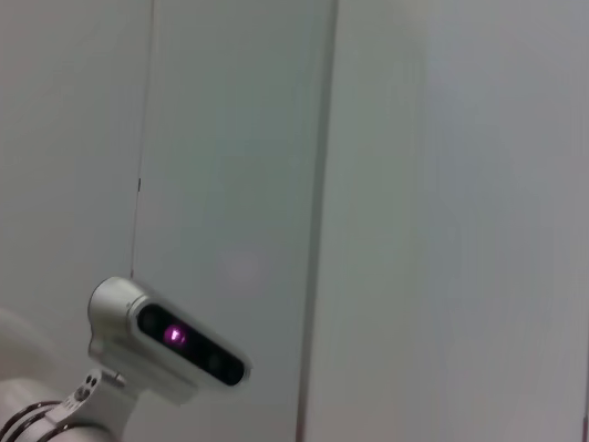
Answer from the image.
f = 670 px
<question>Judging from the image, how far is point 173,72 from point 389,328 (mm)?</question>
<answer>722 millimetres</answer>
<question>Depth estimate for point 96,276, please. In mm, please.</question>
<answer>1360 millimetres</answer>
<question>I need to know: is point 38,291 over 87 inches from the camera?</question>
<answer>No</answer>
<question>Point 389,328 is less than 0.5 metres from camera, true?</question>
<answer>No</answer>
